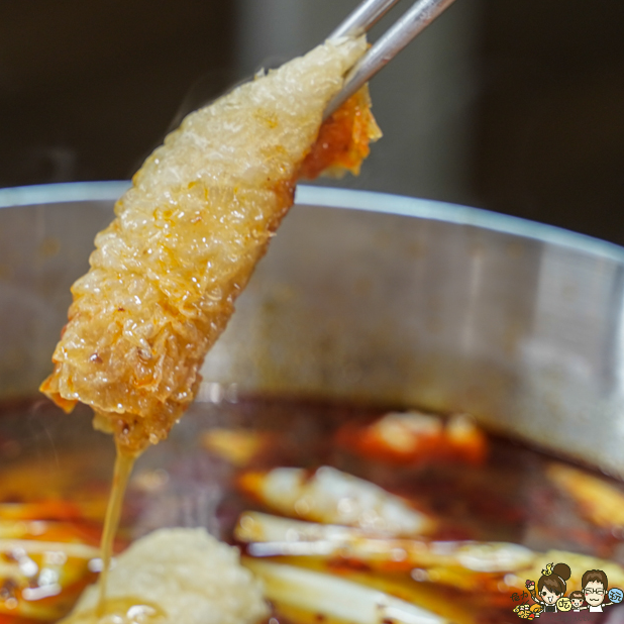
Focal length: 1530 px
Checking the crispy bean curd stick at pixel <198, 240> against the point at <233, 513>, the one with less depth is the crispy bean curd stick at pixel <198, 240>.
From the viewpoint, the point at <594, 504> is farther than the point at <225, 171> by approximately 9 cm.
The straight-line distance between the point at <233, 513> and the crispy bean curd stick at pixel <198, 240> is 11 cm.
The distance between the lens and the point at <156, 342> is 29 cm.
